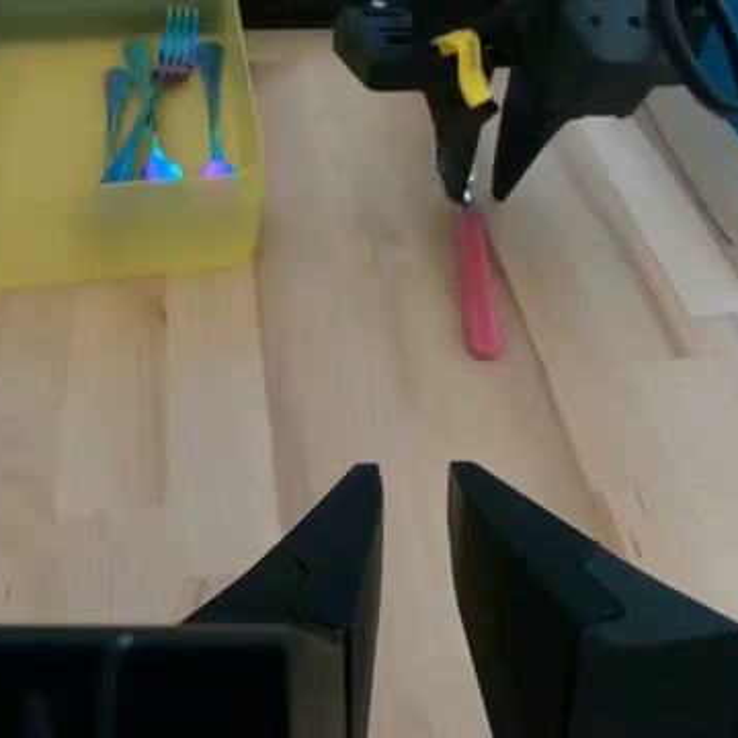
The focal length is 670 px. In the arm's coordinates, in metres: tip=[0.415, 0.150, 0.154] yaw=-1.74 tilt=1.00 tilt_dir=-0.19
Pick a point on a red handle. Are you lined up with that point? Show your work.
Red handle: pixel (482, 337)
Where the gripper would land if lowered straight down: (367, 694)
Gap right in the picture ≈ 0.059 m
Gap up in the picture ≈ 0.167 m
Picture right, in the arm's axes = (cos(yaw), sin(yaw)) = (cos(-1.74), sin(-1.74)) = (-0.168, -0.986)
Picture up, in the arm's axes = (-sin(yaw), cos(yaw)) = (0.986, -0.168)
Move = gap right × picture right + gap up × picture up = 0.059 × (-0.168, -0.986) + 0.167 × (0.986, -0.168) = (0.155, -0.086) m
Target = tip + move = (0.415, 0.150) + (0.155, -0.086) = (0.570, 0.064) m
Distance to move = √(0.155² + (-0.086)²) = 0.177 m
Lined up (within 0.02 m)? 0.177 ≥ 0.02, so no
